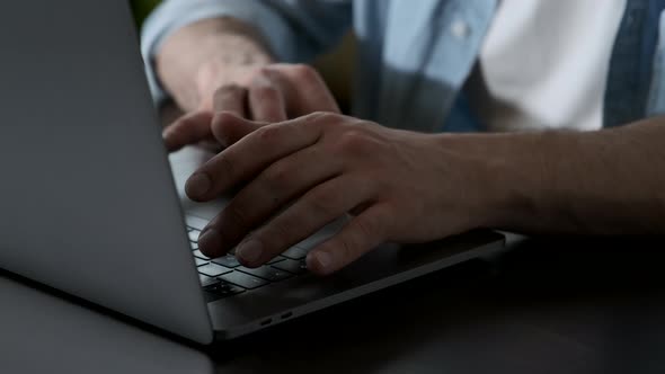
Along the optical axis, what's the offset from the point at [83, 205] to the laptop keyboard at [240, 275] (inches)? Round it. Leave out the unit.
4
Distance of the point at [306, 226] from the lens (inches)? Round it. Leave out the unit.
27
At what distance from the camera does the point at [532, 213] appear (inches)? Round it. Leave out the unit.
30
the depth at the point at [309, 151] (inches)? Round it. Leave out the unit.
28
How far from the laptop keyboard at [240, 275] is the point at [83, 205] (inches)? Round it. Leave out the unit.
5
